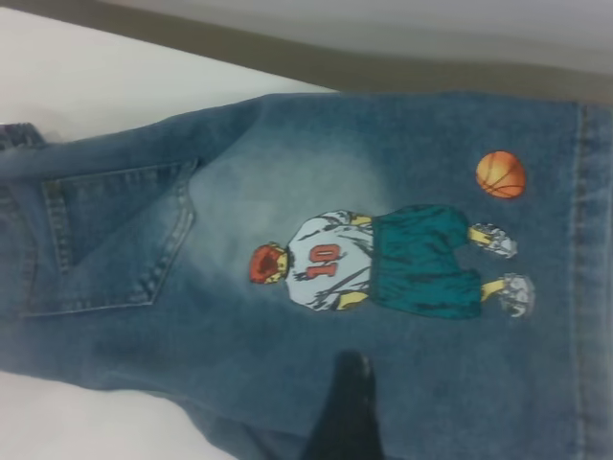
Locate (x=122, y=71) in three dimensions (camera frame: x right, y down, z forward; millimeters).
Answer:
(-156, -142, 509)

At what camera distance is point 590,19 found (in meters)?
0.357

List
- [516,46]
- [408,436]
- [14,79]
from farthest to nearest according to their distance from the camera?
[14,79], [516,46], [408,436]

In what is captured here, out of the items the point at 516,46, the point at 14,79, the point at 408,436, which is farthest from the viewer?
the point at 14,79

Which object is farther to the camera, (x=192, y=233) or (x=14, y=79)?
(x=14, y=79)

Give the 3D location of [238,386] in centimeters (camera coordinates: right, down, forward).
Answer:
(-3.6, 8.6, 33.3)

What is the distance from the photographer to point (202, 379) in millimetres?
341

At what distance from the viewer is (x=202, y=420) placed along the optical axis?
0.351m

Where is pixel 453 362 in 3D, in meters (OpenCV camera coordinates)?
(0.077, 0.064, 0.295)

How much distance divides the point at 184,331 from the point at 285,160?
0.394 feet

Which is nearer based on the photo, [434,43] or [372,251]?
[372,251]

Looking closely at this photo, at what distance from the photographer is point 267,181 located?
35.1 cm

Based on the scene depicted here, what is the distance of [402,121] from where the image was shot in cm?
33.9

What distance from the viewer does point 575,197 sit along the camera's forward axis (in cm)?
30.8

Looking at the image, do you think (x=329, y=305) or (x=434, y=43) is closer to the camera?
(x=329, y=305)

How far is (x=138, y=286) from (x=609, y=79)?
0.329m

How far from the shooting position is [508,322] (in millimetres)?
293

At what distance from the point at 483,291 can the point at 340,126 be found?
0.418 feet

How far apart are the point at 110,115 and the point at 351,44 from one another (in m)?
0.212

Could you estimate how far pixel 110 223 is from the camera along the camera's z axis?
40.5cm

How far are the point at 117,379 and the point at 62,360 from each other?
0.143ft

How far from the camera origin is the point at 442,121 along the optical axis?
33.4 cm

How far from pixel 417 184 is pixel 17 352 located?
0.281 meters
